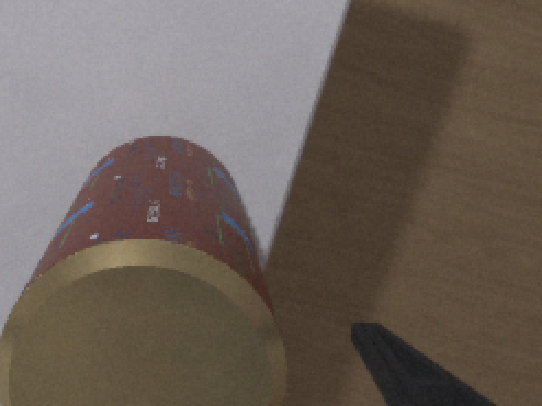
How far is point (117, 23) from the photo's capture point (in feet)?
0.757

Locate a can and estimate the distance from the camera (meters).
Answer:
[145,332], 0.137 meters

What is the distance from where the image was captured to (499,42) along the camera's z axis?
35.69 inches

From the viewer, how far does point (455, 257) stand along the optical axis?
0.998 metres

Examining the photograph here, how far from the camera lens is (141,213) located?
151 mm

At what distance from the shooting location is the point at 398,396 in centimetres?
12.4

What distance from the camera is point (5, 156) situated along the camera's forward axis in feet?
0.788

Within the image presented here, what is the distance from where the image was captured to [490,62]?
913 mm
